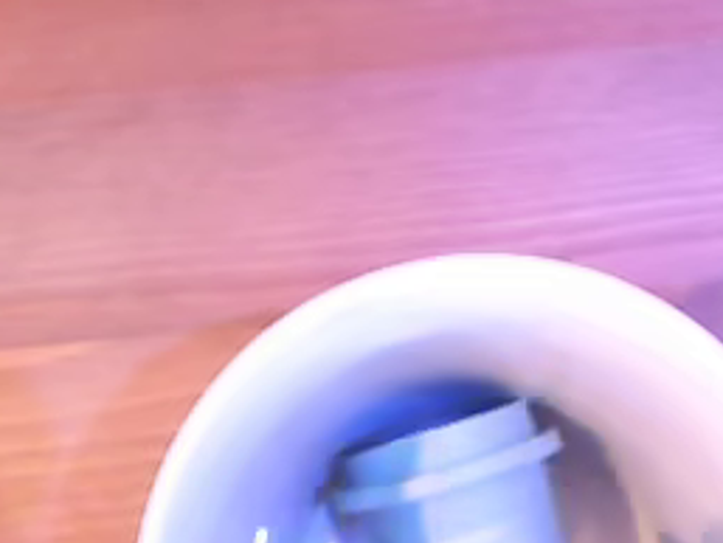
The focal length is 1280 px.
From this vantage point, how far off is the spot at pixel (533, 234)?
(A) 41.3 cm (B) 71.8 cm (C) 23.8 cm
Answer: (C)
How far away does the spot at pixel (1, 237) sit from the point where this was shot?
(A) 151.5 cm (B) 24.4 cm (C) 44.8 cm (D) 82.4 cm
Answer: (B)
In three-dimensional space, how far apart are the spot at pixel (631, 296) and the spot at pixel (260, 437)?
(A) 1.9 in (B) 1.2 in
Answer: (A)
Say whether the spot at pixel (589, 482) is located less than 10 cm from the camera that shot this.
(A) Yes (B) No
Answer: (B)
